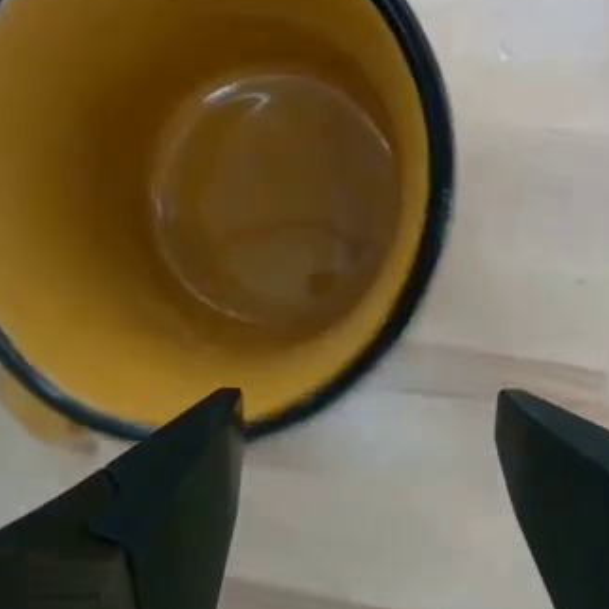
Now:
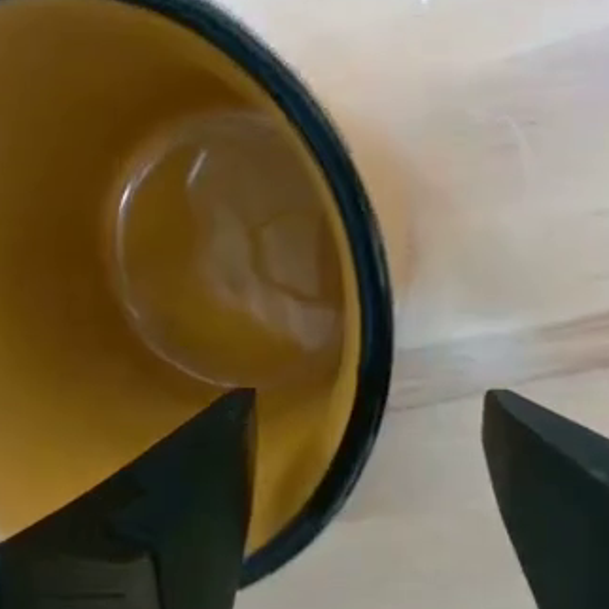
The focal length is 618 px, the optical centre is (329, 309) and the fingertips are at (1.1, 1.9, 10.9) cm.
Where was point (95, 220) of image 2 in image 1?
[167, 122]
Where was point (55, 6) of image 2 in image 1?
out of view
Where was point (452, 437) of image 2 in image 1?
[394, 425]
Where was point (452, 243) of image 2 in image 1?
[452, 261]
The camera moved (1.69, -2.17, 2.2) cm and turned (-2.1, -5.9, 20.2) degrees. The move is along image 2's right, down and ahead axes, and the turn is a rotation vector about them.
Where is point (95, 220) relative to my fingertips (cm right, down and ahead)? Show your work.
In image 1: (167, 122)
Lens distortion: small
Corrected for the turn = (167, 122) rotated by (2.1, 5.9, -20.2) degrees = (174, 158)
Shift in x = 174 - 95 = 79 px
Pixels from centre = 174 - 329 = -155 px
Depth = (focal length * move right - pixels from centre * move ahead) / shift = (618 * 1.69 - (-155) * 2.2) / 79 = (1044.42 - (-341)) / 79 = 1385.42 / 79 = 17.5 cm
Right of the camera = (x - centre x) * depth / focal length = (95 - 329) * 17.5 / 618 = -6.6 cm
Down from the camera = (y - centre y) * depth / focal length = (220 - 309) * 17.5 / 618 = -2.5 cm
From the fingertips = (right, down, depth) - fingertips = (-6.6, -2.5, 17.5) - (1.1, 1.9, 10.9) = (-7.7, -4.4, 6.6) cm
Between the fingers? no
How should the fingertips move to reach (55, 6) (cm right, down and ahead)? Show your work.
In image 1: out of view, so can't triangulate
Depth by eye ≈ 9.8 cm
Right of the camera = (x - centre x) * depth / focal length = (55 - 329) * 9.8 / 618 = -4.3 cm
Down from the camera = (y - centre y) * depth / focal length = (6 - 309) * 9.8 / 618 = -4.8 cm
From the fingertips = (right, down, depth) - fingertips = (-4.3, -4.8, 9.8) - (1.1, 1.9, 10.9) = (-5.4, -6.7, -1.1) cm
Between the fingers? no
